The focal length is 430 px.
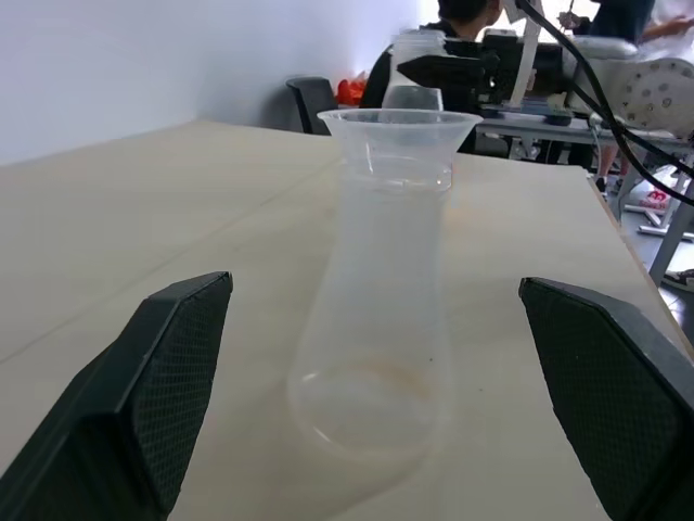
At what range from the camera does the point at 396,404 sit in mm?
215

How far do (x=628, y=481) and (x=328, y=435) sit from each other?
0.150 metres

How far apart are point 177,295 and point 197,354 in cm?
1.2

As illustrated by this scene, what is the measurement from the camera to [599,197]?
56.9 cm

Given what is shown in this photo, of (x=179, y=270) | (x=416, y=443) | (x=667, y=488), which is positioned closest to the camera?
(x=667, y=488)

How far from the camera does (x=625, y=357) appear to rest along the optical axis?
65 millimetres

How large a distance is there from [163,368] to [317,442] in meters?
0.146

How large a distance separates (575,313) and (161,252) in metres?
0.350

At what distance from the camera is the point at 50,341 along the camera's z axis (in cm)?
24.9

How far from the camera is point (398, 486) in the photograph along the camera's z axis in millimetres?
177

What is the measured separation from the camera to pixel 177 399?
0.226 feet

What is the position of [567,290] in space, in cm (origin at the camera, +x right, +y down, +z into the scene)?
(4.5, 0.6, 8.6)

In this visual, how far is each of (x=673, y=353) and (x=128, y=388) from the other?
0.261 ft

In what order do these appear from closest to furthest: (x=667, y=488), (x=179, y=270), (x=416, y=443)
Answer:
(x=667, y=488) < (x=416, y=443) < (x=179, y=270)

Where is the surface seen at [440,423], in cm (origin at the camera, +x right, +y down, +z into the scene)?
(4.5, 7.9, 20.7)

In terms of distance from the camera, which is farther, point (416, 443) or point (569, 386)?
point (416, 443)

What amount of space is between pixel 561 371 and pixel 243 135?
2.684 feet

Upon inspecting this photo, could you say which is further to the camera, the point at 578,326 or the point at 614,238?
the point at 614,238

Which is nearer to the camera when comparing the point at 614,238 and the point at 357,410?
the point at 357,410

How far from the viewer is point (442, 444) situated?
19.7cm

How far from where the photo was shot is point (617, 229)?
47.9cm

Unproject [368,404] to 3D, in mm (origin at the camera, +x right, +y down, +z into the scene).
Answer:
(10, 71, 213)

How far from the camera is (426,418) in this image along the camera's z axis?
0.209m
